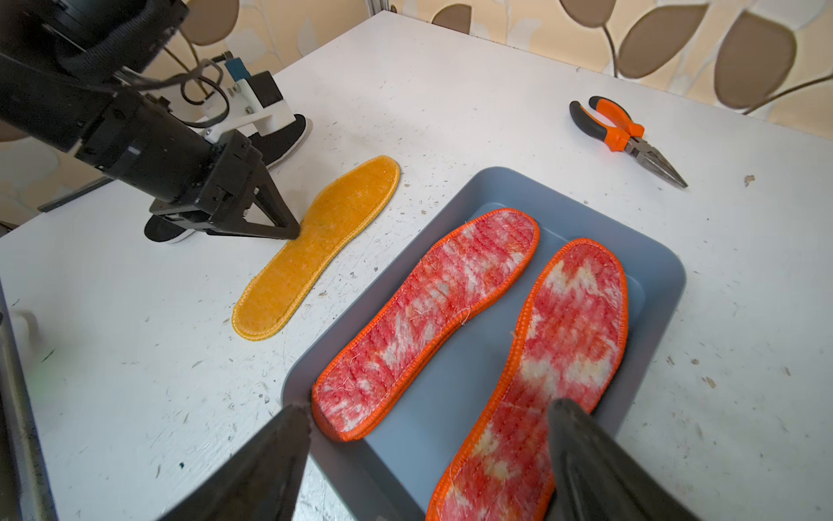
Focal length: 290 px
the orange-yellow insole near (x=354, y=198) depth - 34.1 cm
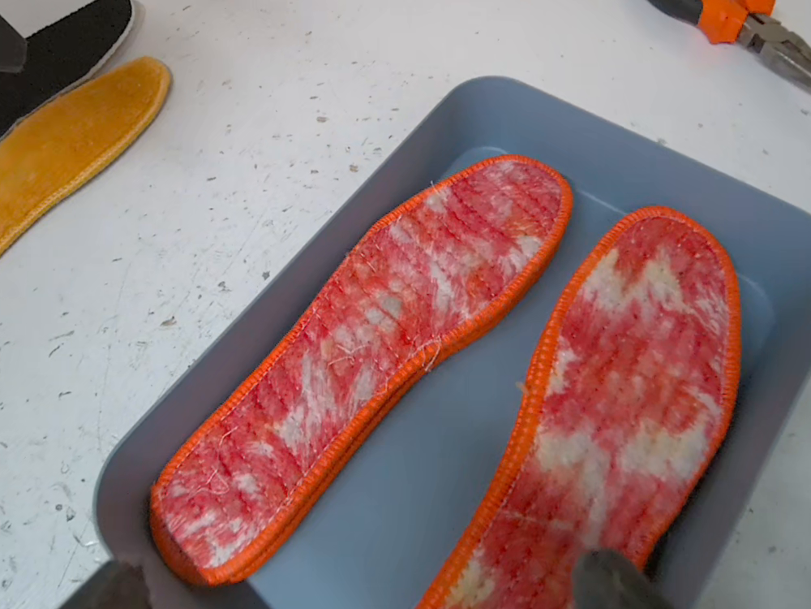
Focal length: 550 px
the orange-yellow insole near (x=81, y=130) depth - 35.9 cm
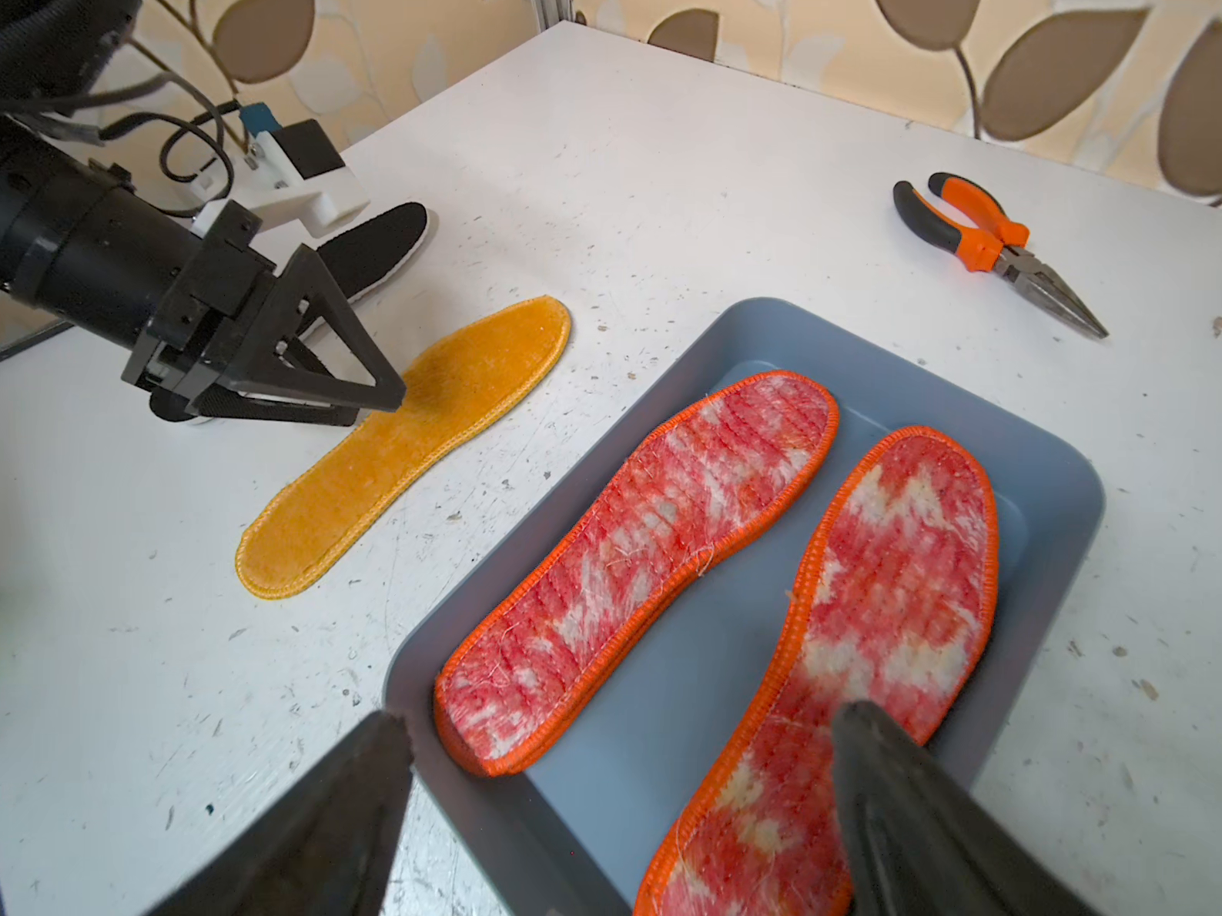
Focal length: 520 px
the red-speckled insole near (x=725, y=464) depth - 26.3 cm
